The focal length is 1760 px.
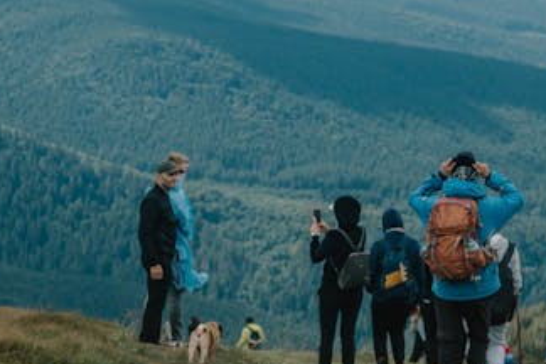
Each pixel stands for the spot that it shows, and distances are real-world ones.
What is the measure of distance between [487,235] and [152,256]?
24.3ft

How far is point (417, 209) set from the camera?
2208 centimetres

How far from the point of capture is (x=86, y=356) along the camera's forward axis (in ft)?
78.7

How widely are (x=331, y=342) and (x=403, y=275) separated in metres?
1.75

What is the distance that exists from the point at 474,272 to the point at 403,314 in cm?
574

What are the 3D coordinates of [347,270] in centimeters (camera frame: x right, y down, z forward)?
(109, 129, 2555)

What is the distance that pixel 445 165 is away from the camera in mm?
21060

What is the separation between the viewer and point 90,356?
24.1m

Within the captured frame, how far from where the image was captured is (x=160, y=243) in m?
27.3

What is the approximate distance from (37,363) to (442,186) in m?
5.65

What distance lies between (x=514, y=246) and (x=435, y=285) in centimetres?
451

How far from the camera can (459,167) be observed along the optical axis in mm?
21223

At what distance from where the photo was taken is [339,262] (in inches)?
1030

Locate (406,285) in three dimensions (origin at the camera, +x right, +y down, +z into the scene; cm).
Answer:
(198, 153, 2588)

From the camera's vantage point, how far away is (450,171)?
70.2ft

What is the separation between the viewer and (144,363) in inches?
1001

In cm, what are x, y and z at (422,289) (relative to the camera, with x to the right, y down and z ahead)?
(232, 167, 2726)
